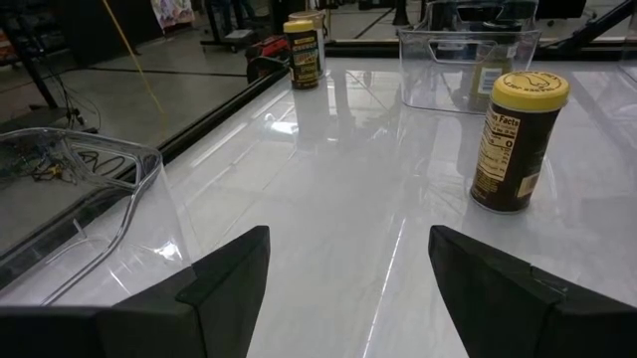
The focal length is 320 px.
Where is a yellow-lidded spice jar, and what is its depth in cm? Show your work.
Pixel: (519, 139)
Edge pixels: (491, 209), (537, 71)
Size in the image = sqrt((537 - 491)^2 + (209 - 71)^2) = 145 px
Real size: about 11.5 cm
Distance = focal length * real size / size in the image = 320 * 11.5 / 145 = 25.4 cm
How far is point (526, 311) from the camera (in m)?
0.063
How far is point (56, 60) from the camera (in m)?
3.696
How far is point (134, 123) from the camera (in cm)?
266.1
